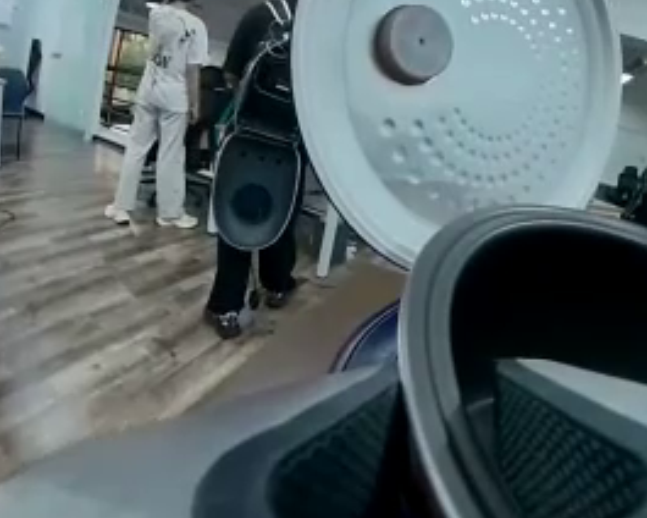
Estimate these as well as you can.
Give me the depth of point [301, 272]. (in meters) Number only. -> 2.323
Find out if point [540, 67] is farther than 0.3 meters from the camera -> no
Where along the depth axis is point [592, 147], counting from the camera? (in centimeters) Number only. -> 22.8
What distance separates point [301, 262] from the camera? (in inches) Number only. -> 96.5
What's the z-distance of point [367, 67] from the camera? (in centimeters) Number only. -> 16.9
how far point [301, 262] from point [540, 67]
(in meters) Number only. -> 2.279
